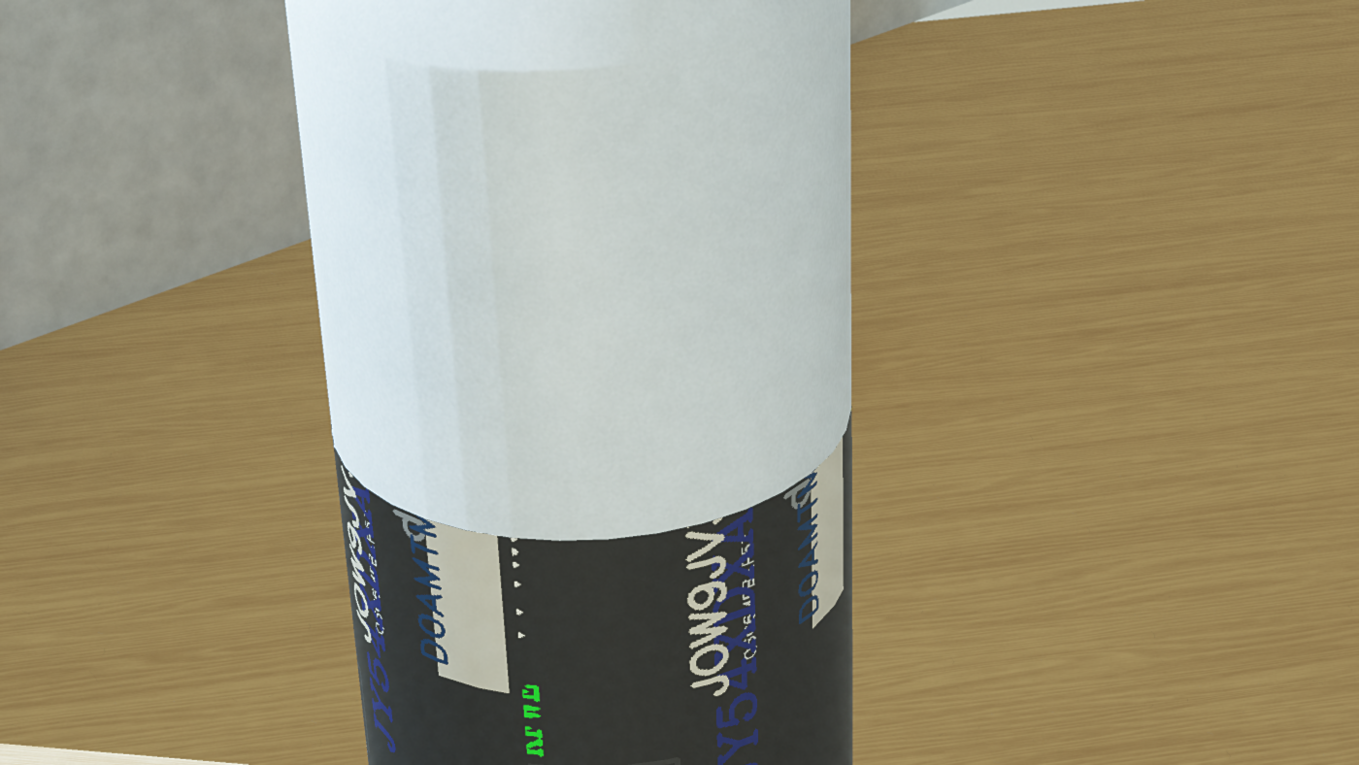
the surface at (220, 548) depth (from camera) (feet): 11.3
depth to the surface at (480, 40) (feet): 1.2
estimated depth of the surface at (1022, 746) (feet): 9.8
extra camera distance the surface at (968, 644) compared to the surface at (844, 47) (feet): 9.1
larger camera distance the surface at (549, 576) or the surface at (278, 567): surface at (278, 567)
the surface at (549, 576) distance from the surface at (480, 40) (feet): 0.3
